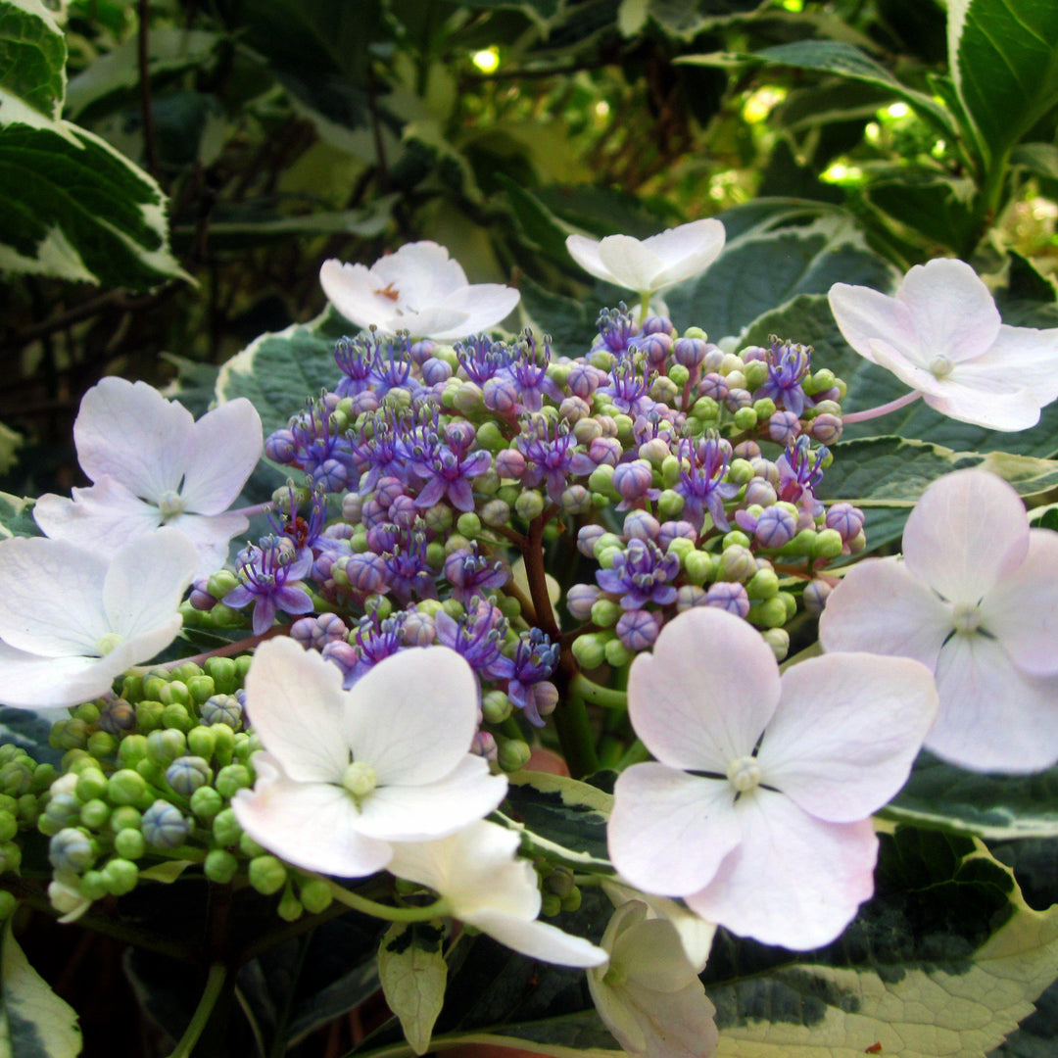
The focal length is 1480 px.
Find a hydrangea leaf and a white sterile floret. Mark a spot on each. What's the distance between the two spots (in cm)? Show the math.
Hydrangea leaf: pixel (775, 274), depth ≈ 30.5 cm
White sterile floret: pixel (764, 776), depth ≈ 17.4 cm
Difference in the image plane ≈ 8.5 cm
Depth difference = 30.5 − 17.4 = 13.1 cm
Distance = √(difference in the image plane² + depth difference²) = √(8.5² + 13.1²) = 15.6 cm
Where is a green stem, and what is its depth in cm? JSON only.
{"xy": [386, 908], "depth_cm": 17.5}
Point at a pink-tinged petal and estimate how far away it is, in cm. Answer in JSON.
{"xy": [791, 874], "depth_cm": 16.6}
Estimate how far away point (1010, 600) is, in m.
0.179
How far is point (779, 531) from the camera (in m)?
0.189
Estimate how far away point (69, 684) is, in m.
0.181
